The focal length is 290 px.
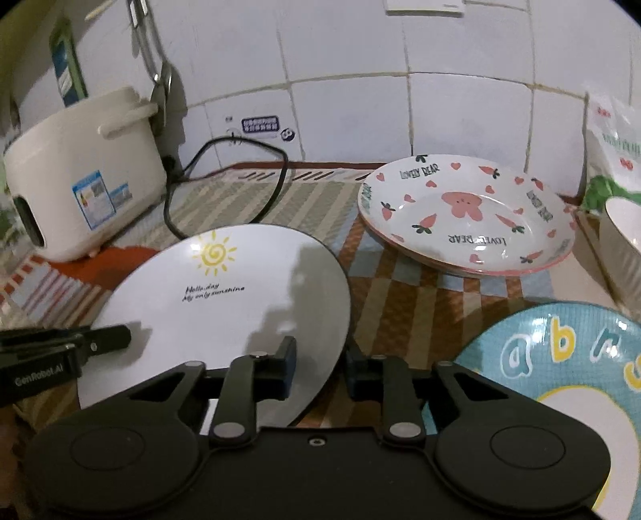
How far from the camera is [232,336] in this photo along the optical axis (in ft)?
0.607

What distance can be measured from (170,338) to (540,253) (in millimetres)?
291

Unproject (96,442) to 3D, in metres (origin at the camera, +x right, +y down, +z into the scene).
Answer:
(-0.046, 0.035, 0.042)

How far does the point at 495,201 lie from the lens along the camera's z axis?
0.263 m

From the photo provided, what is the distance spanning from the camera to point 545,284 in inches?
7.16

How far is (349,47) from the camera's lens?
27.3 centimetres

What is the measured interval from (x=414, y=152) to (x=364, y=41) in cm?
15.5

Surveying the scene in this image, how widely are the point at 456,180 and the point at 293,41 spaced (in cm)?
26.1

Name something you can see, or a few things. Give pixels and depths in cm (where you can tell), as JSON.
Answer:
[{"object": "bear plate", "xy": [465, 216], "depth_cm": 25.1}, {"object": "alphabet plate", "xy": [569, 360]}]

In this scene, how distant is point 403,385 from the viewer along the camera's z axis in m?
0.077

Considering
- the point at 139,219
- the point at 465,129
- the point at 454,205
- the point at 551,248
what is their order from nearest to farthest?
the point at 551,248 < the point at 454,205 < the point at 465,129 < the point at 139,219

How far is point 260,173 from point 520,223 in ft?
1.119

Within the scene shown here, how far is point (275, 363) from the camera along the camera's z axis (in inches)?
3.87

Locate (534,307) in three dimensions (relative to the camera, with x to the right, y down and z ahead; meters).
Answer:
(0.123, 0.016, 0.135)

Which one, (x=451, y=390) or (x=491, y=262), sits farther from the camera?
(x=491, y=262)

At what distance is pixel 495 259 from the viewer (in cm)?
20.7

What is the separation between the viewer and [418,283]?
20.9 centimetres

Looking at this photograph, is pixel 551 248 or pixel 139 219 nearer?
pixel 551 248
